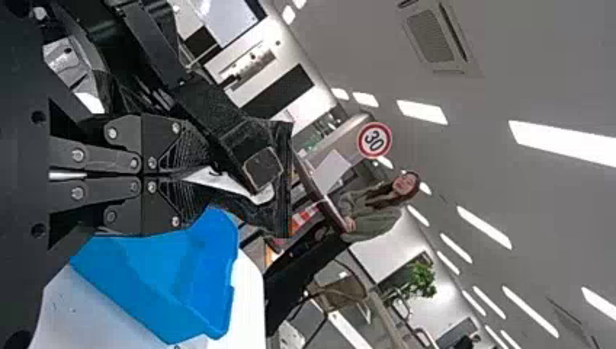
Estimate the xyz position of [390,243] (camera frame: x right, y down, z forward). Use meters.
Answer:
(1.813, 1.642, 7.358)

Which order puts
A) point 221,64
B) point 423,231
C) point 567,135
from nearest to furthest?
1. point 567,135
2. point 221,64
3. point 423,231

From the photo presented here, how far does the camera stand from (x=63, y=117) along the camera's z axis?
0.379 feet

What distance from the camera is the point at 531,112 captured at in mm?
2617

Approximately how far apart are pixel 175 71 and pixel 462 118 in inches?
155.79

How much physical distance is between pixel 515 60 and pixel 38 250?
297.6cm

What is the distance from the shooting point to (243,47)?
6.469 m

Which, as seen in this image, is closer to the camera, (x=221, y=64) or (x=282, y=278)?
(x=282, y=278)

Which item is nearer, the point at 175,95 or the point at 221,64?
the point at 175,95

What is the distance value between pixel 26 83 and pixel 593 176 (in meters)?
3.351

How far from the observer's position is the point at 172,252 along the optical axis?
54.7cm

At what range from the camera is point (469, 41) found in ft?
8.836

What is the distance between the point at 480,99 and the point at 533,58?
870 mm

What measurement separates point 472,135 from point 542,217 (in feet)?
3.856

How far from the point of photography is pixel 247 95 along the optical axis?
6636 millimetres

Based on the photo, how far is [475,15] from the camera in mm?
2446

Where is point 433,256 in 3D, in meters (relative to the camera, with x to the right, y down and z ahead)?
(2.935, 2.020, 7.610)

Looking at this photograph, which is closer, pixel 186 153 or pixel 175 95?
pixel 186 153

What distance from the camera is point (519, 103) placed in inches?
105.16

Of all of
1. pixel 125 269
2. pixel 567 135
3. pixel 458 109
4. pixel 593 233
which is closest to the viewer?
pixel 125 269

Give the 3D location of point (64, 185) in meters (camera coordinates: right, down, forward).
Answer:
(-0.084, 0.004, 0.106)

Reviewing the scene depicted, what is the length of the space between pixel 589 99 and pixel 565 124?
329mm

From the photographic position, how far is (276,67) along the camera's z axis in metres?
6.738
